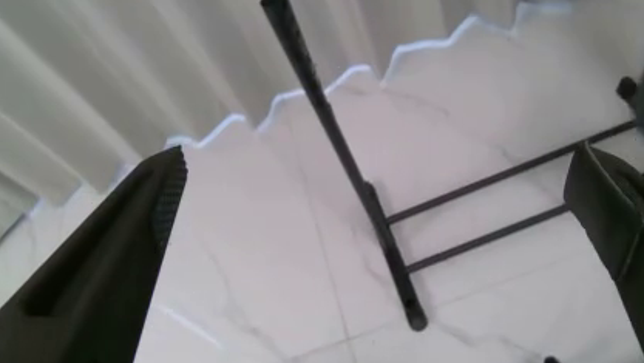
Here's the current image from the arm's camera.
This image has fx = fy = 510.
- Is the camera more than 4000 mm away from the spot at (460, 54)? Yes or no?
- no
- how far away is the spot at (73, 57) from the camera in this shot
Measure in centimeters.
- about 129.2 cm
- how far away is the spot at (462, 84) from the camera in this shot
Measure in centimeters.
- about 143.6 cm
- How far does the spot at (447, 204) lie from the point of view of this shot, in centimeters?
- about 123.4 cm
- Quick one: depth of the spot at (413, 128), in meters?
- about 1.398 m
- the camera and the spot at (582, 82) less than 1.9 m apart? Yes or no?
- yes
